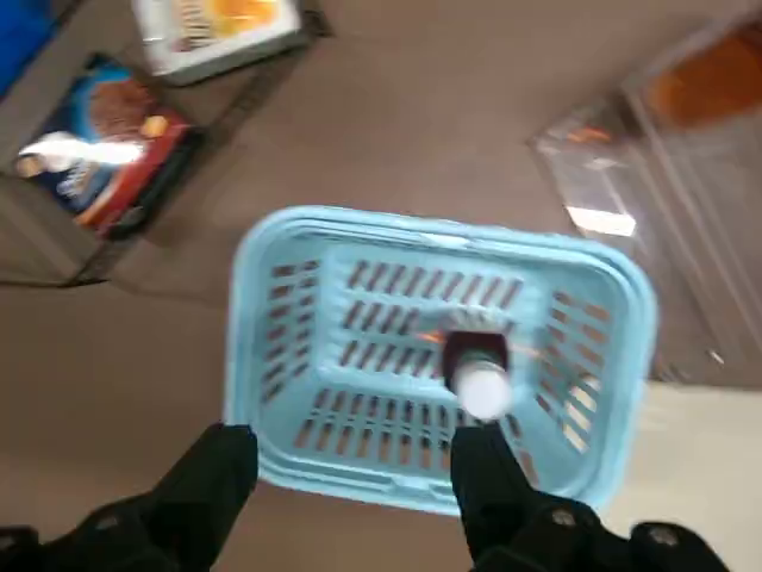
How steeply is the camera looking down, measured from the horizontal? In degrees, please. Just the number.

81

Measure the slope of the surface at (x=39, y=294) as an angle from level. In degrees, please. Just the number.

0

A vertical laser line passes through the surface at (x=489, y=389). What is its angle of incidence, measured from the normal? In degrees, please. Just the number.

4

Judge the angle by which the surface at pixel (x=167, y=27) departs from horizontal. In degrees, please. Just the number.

6

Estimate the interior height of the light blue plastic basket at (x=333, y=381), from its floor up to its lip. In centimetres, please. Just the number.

17.9

